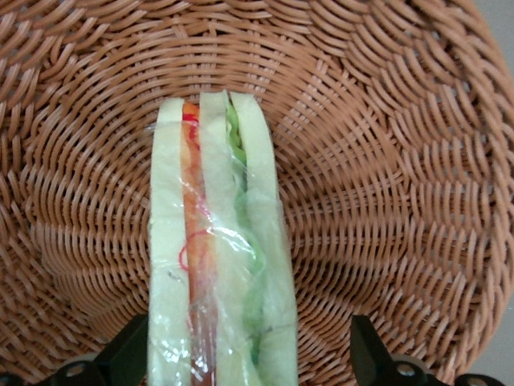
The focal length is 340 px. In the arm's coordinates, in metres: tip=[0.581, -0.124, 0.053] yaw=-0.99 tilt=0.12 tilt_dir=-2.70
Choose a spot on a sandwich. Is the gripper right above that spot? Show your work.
Sandwich: at (221, 287)
Going straight down, the gripper lands at: (260, 277)
Gap right in the image ≈ -0.006 m
Gap up in the image ≈ 0.044 m, after correcting for the viewing angle (in raw pixels, the point is below the landing spot)
Image right, in the arm's axes = (cos(yaw), sin(yaw)) = (cos(-0.99), sin(-0.99)) = (0.549, -0.836)
Image up, in the arm's axes = (-sin(yaw), cos(yaw)) = (0.836, 0.549)
Move = gap right × image right + gap up × image up = -0.006 × (0.549, -0.836) + 0.044 × (0.836, 0.549) = (0.033, 0.029) m
New position = tip + move = (0.581, -0.124) + (0.033, 0.029) = (0.614, -0.095) m
Length of the move = √(0.033² + 0.029²) = 0.044 m
Lined up (within 0.02 m)? 0.044 ≥ 0.02, so no
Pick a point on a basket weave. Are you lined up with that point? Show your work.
Basket weave: at (416, 173)
Going straight down, the gripper lands at: (260, 277)
Gap right in the image ≈ 0.086 m
Gap up in the image ≈ 0.066 m
Image right, in the arm's axes = (cos(yaw), sin(yaw)) = (cos(-0.99), sin(-0.99)) = (0.549, -0.836)
Image up, in the arm's axes = (-sin(yaw), cos(yaw)) = (0.836, 0.549)
Move = gap right × image right + gap up × image up = 0.086 × (0.549, -0.836) + 0.066 × (0.836, 0.549) = (0.102, -0.036) m
New position = tip + move = (0.581, -0.124) + (0.102, -0.036) = (0.683, -0.160) m
Length of the move = √(0.102² + (-0.036)²) = 0.108 m
Lined up (within 0.02 m)? 0.108 ≥ 0.02, so no
